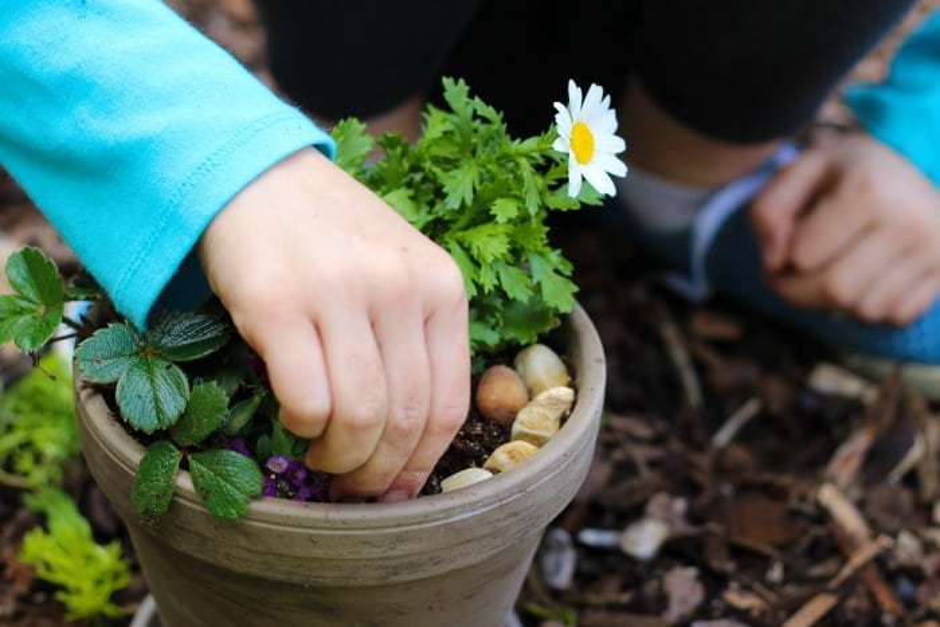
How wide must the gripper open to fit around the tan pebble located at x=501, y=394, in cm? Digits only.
1.9
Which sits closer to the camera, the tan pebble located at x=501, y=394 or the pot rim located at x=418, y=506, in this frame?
pot rim
